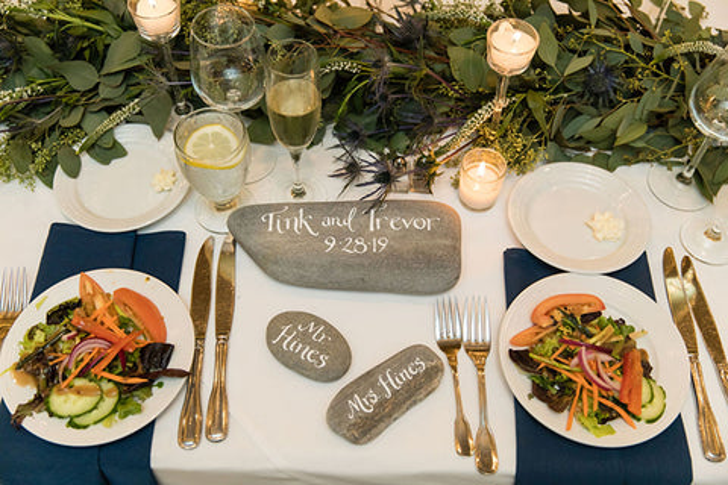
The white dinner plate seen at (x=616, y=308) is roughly 203 millimetres across.
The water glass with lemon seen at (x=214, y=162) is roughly 75 millimetres across.
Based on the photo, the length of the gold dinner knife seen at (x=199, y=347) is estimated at 213 millimetres.
